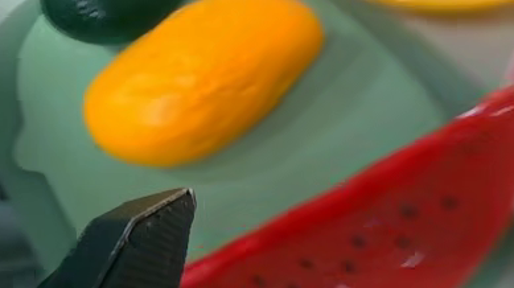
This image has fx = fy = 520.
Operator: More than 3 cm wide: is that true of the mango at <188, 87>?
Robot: Yes.
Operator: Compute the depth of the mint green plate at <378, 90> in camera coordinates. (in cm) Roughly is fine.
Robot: 26 cm.
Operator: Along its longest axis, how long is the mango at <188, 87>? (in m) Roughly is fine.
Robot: 0.11 m.
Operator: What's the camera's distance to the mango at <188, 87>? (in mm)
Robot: 212 mm.
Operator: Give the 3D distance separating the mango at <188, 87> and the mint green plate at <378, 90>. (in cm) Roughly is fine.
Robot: 9 cm.
